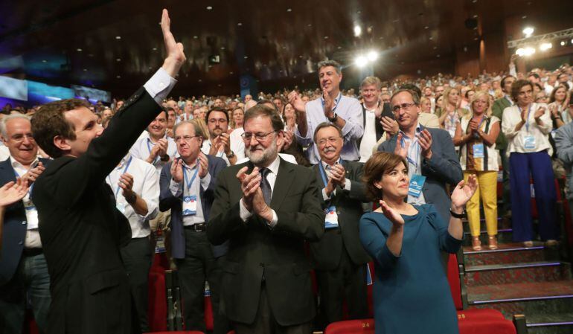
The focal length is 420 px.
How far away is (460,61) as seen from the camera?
57.1ft

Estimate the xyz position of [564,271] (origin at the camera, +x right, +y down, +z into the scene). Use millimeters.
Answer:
(2482, 930, 3738)

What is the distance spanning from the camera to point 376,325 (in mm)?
1855

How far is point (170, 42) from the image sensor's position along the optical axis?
4.38 ft

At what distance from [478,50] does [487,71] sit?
1.41 meters

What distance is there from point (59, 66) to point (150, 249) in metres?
13.7

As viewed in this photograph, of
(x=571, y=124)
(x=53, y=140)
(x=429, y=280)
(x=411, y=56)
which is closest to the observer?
(x=53, y=140)

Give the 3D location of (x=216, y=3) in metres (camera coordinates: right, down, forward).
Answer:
(-1.72, -4.00, 10.22)

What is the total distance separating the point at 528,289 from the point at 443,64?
1701 centimetres

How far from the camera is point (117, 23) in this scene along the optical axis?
10.7 metres

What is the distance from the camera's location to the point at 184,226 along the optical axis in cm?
293

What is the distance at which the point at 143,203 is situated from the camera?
8.78ft

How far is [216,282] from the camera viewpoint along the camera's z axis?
2.80 m

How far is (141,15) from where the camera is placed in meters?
10.2

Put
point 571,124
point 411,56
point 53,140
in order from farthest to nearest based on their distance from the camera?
point 411,56 > point 571,124 > point 53,140

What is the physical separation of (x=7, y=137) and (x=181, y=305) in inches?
59.8

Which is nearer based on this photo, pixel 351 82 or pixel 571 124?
pixel 571 124

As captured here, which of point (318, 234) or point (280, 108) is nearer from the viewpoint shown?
point (318, 234)

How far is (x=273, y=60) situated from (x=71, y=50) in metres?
7.12

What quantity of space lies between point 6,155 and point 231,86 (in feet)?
55.4

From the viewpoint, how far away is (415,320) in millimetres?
1736

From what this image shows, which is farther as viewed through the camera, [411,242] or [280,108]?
[280,108]

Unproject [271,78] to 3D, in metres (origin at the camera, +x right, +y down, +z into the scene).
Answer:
(-0.72, -4.18, 19.77)
